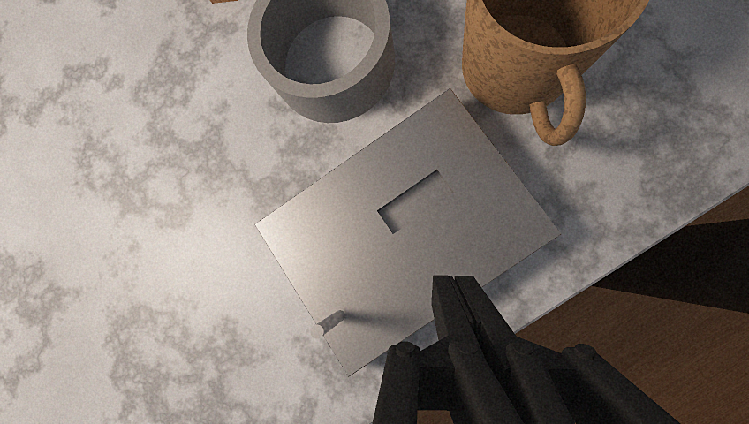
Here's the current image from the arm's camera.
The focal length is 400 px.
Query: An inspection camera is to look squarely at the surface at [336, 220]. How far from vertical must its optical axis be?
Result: 0 deg.
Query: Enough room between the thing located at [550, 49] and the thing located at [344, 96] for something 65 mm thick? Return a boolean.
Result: False
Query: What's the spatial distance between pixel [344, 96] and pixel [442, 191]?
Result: 88 mm.
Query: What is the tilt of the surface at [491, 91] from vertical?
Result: 3 deg.
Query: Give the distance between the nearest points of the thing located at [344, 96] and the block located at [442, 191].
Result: 31 mm.
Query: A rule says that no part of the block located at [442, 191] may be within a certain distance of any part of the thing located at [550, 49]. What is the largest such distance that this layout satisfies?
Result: 17 mm.
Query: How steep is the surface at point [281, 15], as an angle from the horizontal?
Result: 90 deg.
